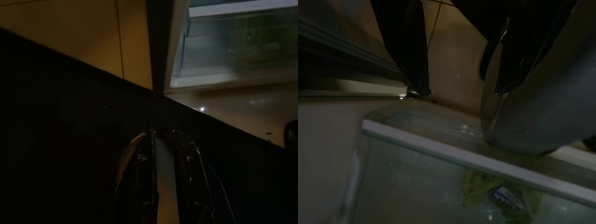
I want to know how far the surface at (123, 115) is from the surface at (163, 97). A rough figure will do.
=> 4 in
How far would I have to move to get from the surface at (144, 85) to the surface at (285, 132) in a straight line? A rough figure will do.
=> 15 in
What is the Euclidean distance between the surface at (288, 130) and the surface at (225, 211)? A rough figure will do.
=> 22 in
